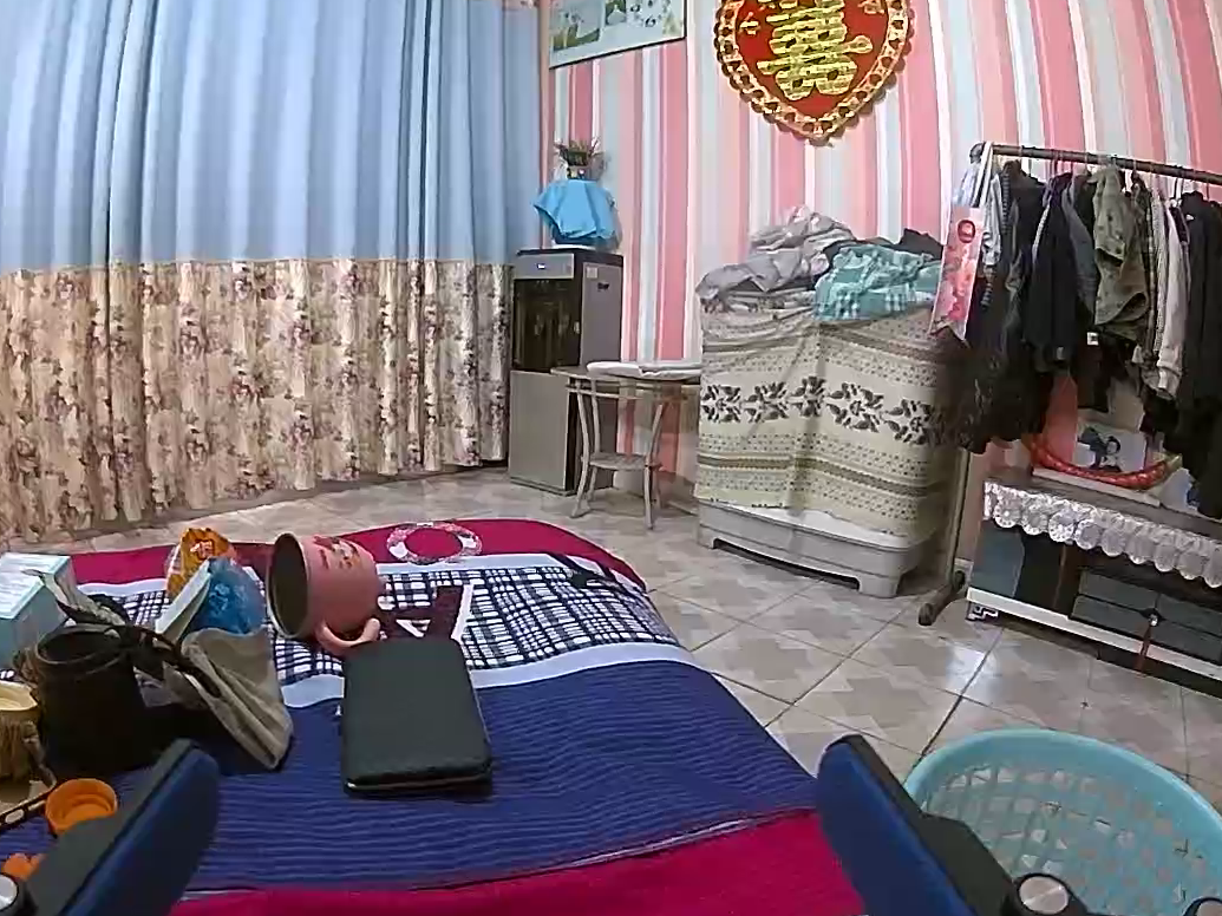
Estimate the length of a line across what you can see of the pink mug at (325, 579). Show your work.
Real size ≈ 8.3 cm
Edges: (325, 537), (325, 650)
Apparent size = 650 - 537 = 113 px
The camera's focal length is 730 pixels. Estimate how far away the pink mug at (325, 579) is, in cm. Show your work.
Depth = focal length × real size / apparent size = 730 × 8.3 / 113 = 53.6 cm
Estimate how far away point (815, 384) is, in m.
1.959
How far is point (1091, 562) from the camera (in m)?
1.496
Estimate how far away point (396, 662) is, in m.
0.468
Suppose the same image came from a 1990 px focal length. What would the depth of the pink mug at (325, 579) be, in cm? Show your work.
Depth = focal length × real size / apparent size = 1990 × 8.3 / 113 = 146.2 cm
